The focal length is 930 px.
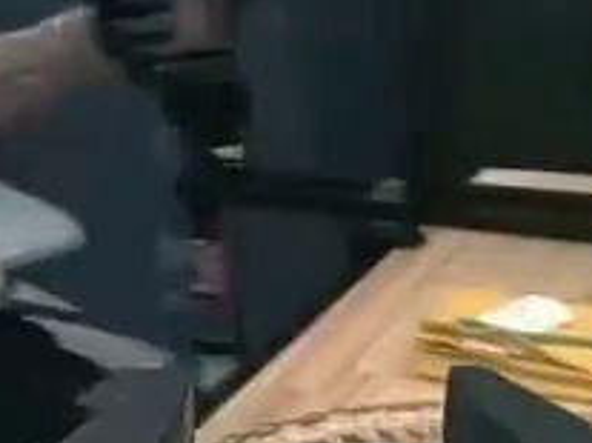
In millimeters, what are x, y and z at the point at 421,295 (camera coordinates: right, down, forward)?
(93, 57, 717)

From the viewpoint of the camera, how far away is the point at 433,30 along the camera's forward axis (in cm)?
79.0

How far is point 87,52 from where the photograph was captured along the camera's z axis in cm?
87.5

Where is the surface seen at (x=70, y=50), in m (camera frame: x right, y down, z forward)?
(-0.217, -0.163, 0.872)

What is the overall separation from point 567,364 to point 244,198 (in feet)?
1.460

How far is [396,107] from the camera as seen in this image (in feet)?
2.697

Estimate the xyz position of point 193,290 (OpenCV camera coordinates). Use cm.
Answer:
(-24.8, 16.2, 217.4)

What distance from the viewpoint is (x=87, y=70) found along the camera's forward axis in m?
0.884

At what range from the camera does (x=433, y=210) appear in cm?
86.3

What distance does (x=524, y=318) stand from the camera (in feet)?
2.100

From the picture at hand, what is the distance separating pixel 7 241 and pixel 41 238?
0.107 feet

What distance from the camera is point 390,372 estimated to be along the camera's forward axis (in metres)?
0.602

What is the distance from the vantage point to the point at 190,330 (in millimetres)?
2214

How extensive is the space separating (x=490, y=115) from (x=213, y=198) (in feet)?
0.953

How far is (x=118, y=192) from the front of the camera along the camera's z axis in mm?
2219

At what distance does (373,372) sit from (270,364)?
0.070 m
